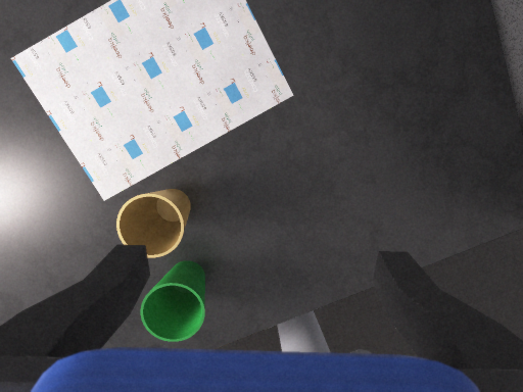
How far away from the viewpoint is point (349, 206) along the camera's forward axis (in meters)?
0.46

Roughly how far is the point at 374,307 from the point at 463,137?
109.3 centimetres

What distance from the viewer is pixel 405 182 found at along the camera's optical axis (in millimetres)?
460

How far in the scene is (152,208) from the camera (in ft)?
1.40

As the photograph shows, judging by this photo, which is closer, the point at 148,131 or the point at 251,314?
the point at 148,131

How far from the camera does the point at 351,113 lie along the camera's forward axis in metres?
0.44

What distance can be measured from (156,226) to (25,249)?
0.649 feet

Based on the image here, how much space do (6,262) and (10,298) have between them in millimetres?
54

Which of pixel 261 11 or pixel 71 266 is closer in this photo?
pixel 261 11

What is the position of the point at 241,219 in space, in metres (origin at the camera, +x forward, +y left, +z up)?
(0.455, 0.028, -0.033)

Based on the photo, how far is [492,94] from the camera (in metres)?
0.45

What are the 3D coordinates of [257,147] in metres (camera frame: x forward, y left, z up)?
(0.440, 0.005, 0.067)

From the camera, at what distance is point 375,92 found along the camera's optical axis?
436 mm

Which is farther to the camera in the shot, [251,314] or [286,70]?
[251,314]

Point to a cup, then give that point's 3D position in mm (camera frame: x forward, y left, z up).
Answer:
[154, 220], at (421, 141, -33)

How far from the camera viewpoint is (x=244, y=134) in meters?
0.44

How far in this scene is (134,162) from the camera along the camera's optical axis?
1.422 ft

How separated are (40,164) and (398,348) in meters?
1.52
